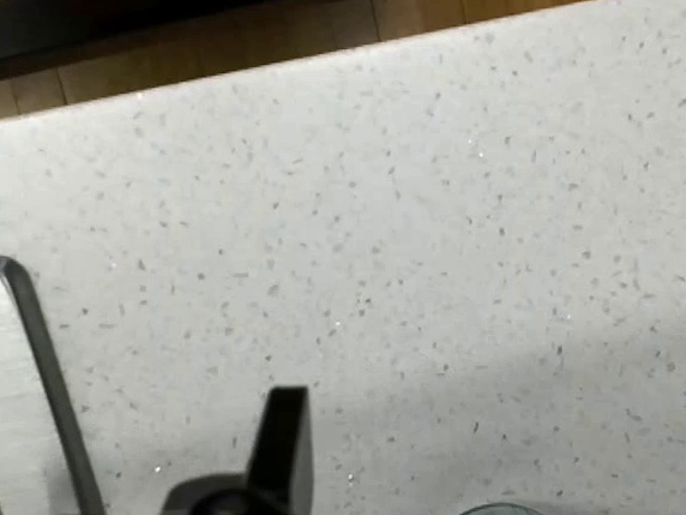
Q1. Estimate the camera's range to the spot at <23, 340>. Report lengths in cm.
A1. 28 centimeters

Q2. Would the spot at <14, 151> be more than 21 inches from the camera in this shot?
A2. no

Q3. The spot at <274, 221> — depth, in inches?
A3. 11 inches

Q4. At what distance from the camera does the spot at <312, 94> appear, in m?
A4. 0.29 meters

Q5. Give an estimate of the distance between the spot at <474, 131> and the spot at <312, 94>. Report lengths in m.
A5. 0.05 meters

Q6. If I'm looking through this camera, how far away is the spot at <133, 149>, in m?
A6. 0.29 meters

